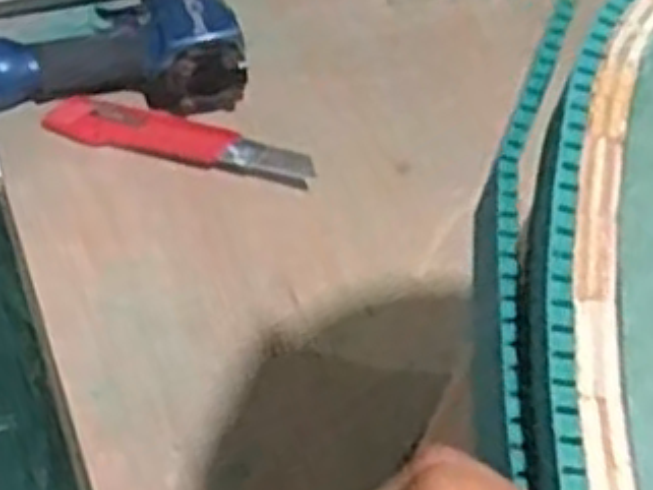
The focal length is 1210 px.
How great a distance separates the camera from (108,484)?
0.693 m

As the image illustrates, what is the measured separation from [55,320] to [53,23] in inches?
9.64

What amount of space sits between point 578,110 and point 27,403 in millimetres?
1300

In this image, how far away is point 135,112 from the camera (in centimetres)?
80.6

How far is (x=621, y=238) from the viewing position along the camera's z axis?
0.358 metres

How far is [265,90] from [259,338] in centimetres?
19.1

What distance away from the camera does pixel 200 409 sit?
0.710m

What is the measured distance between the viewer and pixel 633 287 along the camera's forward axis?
0.349 metres

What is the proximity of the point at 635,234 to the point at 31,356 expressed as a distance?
1.306m

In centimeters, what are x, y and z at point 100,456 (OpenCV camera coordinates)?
(-13.0, 12.2, 69.2)

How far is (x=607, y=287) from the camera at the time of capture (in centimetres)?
34.8

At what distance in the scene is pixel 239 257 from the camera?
780 millimetres

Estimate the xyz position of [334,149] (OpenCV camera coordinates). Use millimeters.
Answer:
(4, -65, 827)

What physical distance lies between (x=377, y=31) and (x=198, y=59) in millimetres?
161

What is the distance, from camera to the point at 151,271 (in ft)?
2.546

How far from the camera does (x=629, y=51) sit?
39.8 cm

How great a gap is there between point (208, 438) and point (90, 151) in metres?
0.214

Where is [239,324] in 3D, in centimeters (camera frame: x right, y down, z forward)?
(-5.5, 4.9, 75.2)
